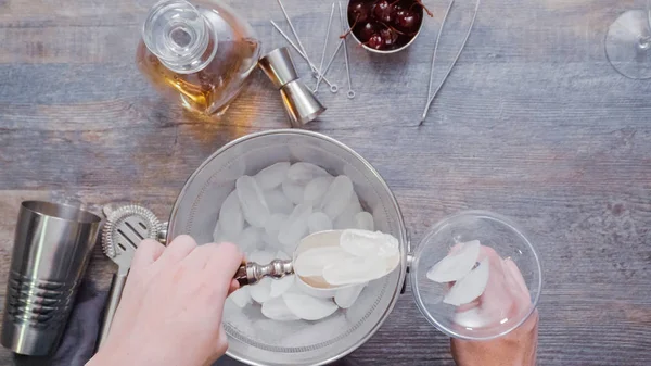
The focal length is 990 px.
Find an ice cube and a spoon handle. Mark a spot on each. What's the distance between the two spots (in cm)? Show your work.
Ice cube: pixel (354, 270), depth: about 85.9 cm
Spoon handle: pixel (263, 272), depth: about 82.8 cm
Gap across the image: about 7.7 cm
Depth gap = 85.9 - 82.8 = 3.1 cm
Distance = sqrt(gap across the image^2 + depth gap^2) = sqrt(7.7^2 + 3.1^2) = 8.3 cm
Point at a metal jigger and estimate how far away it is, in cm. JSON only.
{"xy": [291, 87], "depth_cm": 96.7}
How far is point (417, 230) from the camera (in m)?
0.992
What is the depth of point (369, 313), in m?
0.903
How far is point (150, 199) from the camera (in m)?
1.003
